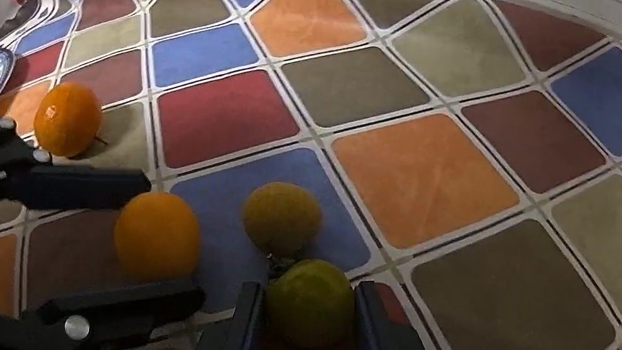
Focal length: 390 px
Check whether the green fruit at (311,307) measures more than 4.3 centimeters from side to side. True or false?
False
How wide does the yellow fruit at (279,216) measure?
About 2.7 centimeters
Taking depth into account, what's the distance between the green fruit at (311,307) and the orange at (156,233)?
About 5.7 centimeters
please estimate depth for the green fruit at (311,307)
About 10.6 centimeters
